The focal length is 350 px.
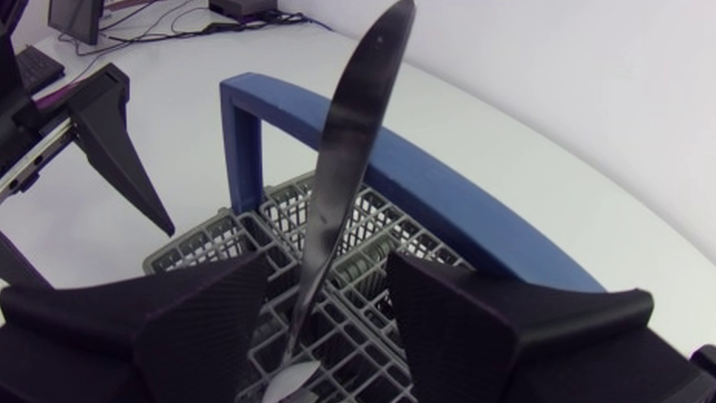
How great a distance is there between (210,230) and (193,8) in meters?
1.08

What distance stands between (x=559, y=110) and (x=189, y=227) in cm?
57.1

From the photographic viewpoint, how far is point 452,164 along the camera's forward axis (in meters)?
0.45

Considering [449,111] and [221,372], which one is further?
[449,111]

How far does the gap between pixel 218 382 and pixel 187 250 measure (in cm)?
13.9

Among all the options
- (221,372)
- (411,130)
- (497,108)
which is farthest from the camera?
(497,108)

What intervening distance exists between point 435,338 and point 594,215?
0.44 meters

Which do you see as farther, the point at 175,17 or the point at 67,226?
the point at 175,17

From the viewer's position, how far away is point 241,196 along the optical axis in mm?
189

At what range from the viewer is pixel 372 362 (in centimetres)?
14.6

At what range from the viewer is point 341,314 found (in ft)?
0.53

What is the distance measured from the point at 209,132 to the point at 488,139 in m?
0.41

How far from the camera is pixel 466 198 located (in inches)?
3.39

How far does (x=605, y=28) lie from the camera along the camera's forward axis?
1.248 feet

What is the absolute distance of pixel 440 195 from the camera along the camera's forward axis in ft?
0.28

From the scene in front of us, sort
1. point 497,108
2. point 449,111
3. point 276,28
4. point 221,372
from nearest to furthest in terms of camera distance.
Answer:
point 221,372, point 449,111, point 497,108, point 276,28

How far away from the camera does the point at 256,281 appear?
0.355 ft

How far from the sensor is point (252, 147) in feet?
0.55

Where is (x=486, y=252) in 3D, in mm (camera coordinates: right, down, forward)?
(29, 12, 76)

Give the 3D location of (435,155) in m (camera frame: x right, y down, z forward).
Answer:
(0.105, -0.061, 0.462)

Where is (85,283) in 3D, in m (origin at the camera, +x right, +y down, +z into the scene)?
(-0.264, 0.089, 0.263)

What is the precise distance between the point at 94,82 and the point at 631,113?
0.64 meters

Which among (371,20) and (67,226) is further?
(371,20)
